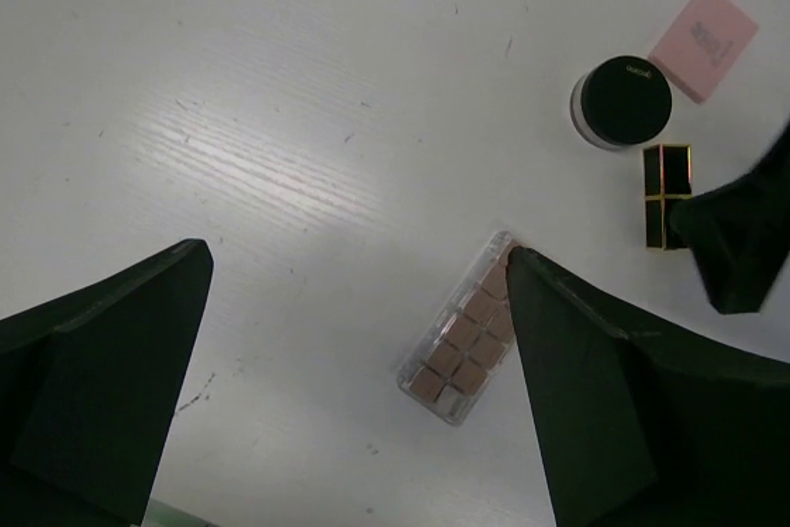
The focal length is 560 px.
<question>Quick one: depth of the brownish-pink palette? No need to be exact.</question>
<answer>37 cm</answer>
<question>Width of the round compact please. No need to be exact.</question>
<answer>7 cm</answer>
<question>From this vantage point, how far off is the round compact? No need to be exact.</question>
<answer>38 cm</answer>
